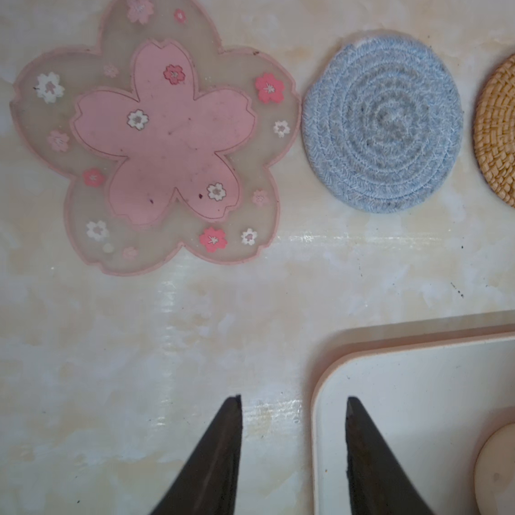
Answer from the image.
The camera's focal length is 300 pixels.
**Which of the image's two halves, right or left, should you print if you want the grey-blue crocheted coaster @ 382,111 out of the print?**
Left.

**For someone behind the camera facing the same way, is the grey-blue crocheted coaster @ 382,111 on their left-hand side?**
No.

